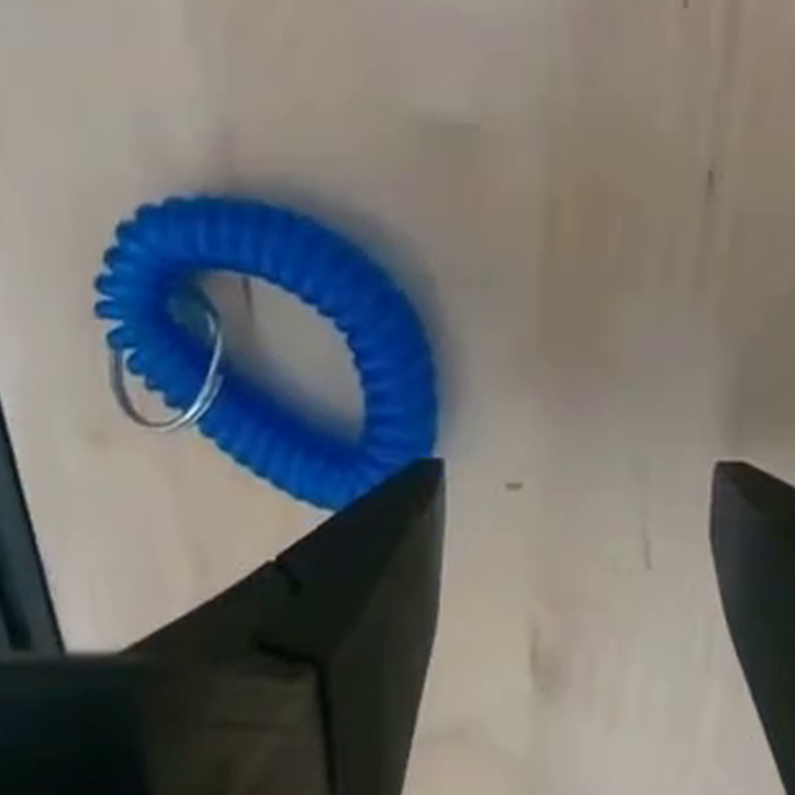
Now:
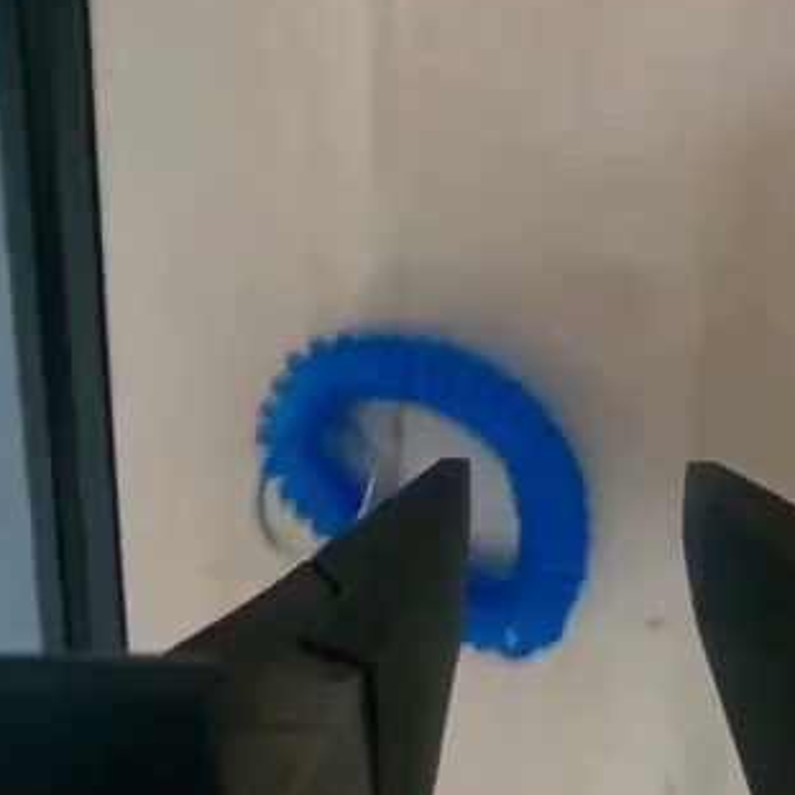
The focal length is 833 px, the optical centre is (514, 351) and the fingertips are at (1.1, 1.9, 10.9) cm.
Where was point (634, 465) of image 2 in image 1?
[480, 330]
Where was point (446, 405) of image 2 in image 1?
[284, 275]
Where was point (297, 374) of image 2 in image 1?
[131, 246]
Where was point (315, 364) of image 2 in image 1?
[148, 235]
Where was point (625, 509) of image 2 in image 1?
[472, 372]
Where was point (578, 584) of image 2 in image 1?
[430, 449]
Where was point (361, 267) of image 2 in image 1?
[185, 135]
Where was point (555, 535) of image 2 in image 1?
[403, 404]
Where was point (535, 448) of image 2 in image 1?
[377, 316]
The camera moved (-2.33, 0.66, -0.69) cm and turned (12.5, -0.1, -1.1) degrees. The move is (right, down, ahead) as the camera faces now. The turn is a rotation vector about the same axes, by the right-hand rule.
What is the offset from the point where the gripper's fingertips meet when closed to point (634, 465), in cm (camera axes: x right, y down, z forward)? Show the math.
Match in image 1: (480, 330)
Lens distortion: small
Without the rotation = (480, 330) rotated by (-12.5, 0.1, 1.1) degrees = (479, 513)
Parallax in x = 479 - 634 = -155 px
Pixels from centre = 479 - 514 = -35 px
Depth = (focal length * move right - pixels from centre * move ahead) / parallax = (833 * (-2.33) - (-35) * (-0.69)) / (-155) = (-1940.89 - 24.15) / (-155) = -1965.04 / (-155) = 12.7 cm
Right of the camera = (x - centre x) * depth / focal length = (634 - 514) * 12.7 / 833 = 1.8 cm
Down from the camera = (y - centre y) * depth / focal length = (465 - 351) * 12.7 / 833 = 1.7 cm
Offset = (right, down, depth) - fingertips = (1.8, 1.7, 12.7) - (1.1, 1.9, 10.9) = (0.7, -0.2, 1.8) cm
Between the fingers? no
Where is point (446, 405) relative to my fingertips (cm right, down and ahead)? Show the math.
Match in image 1: (284, 275)
Lens distortion: small
Without the rotation = (284, 275) rotated by (-12.5, 0.1, 1.1) degrees = (285, 453)
Parallax in x = 285 - 446 = -161 px
Pixels from centre = 285 - 514 = -229 px
Depth = (focal length * move right - pixels from centre * move ahead) / parallax = (833 * (-2.33) - (-229) * (-0.69)) / (-161) = (-1940.89 - 158.01) / (-161) = -2098.9 / (-161) = 13.0 cm
Right of the camera = (x - centre x) * depth / focal length = (446 - 514) * 13.0 / 833 = -1.1 cm
Down from the camera = (y - centre y) * depth / focal length = (405 - 351) * 13.0 / 833 = 0.8 cm
Offset = (right, down, depth) - fingertips = (-1.1, 0.8, 13.0) - (1.1, 1.9, 10.9) = (-2.2, -1.1, 2.1) cm
Between the fingers? no
